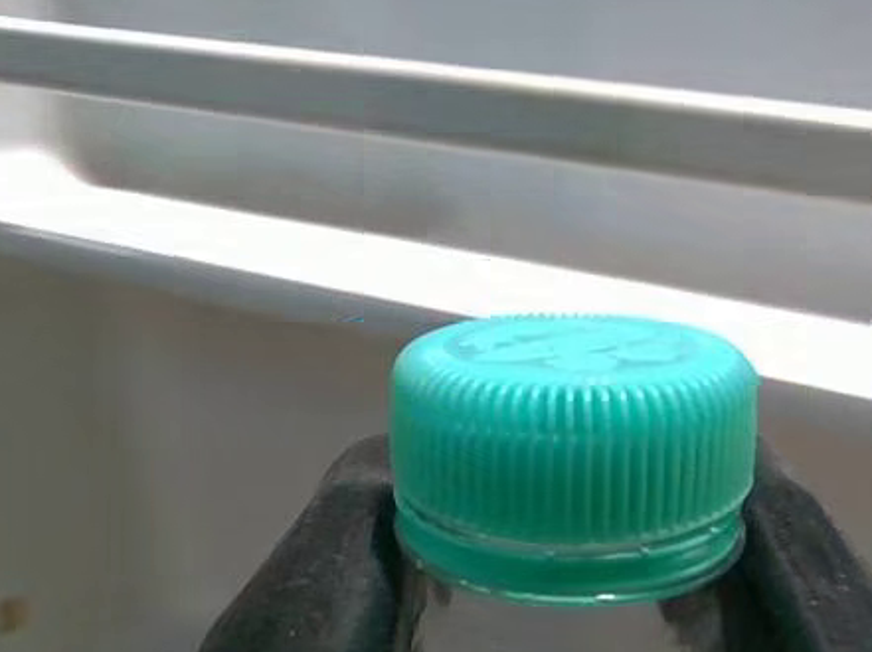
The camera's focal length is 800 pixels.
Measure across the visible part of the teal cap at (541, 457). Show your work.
Real size: about 3.2 cm
Endpoints: (391, 453), (754, 465)
Size in the image = sqrt((754 - 391)^2 + (465 - 453)^2) = 363 px
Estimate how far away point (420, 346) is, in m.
0.074
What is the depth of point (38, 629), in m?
0.306
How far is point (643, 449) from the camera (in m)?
0.061
